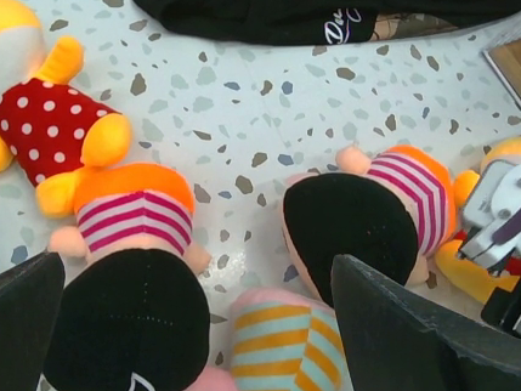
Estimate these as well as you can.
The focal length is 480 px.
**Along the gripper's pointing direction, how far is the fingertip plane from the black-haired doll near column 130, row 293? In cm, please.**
approx. 6cm

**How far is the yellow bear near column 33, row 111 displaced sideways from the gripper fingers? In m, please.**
0.13m left

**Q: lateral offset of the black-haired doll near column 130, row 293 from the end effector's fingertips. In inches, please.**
2in left

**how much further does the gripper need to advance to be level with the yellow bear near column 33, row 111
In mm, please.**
approx. 198mm

